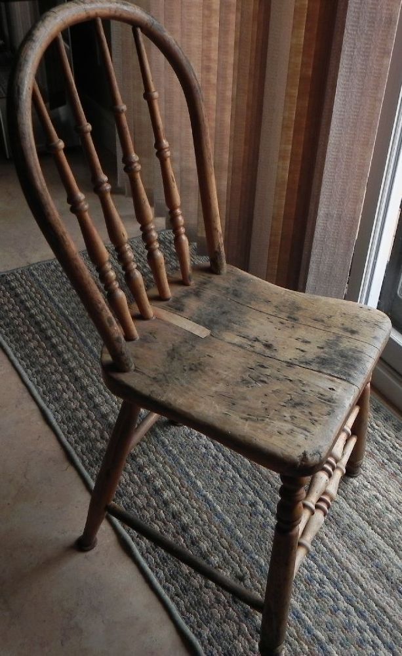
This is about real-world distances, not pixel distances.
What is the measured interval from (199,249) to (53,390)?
28.0 inches

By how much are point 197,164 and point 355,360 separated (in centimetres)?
45

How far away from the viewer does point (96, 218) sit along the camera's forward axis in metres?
2.30

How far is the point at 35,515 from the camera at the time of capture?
1265 millimetres

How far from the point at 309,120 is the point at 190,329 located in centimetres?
69

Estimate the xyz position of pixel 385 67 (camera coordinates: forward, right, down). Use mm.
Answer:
(1218, 373, -525)

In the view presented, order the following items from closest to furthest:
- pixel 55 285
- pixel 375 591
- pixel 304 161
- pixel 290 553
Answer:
pixel 290 553 < pixel 375 591 < pixel 304 161 < pixel 55 285

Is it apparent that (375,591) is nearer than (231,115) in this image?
Yes

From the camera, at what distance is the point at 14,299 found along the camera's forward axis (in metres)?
1.88

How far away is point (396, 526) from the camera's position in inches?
49.5

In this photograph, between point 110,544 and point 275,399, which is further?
point 110,544

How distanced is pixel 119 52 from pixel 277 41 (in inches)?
32.8

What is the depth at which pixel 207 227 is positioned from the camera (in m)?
1.12

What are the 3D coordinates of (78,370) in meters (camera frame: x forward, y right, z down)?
(1.62, -0.33, 0.11)

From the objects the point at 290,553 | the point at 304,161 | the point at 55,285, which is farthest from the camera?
the point at 55,285

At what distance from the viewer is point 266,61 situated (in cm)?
149

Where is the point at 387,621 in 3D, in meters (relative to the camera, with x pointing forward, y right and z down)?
(1.10, 0.34, 0.53)

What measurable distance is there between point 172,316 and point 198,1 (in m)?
1.04

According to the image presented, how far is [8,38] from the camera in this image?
2.58 meters

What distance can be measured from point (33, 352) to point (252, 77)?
94 centimetres

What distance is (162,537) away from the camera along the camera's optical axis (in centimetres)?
109

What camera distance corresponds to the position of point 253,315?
1074 millimetres

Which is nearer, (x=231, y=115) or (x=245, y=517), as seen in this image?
(x=245, y=517)
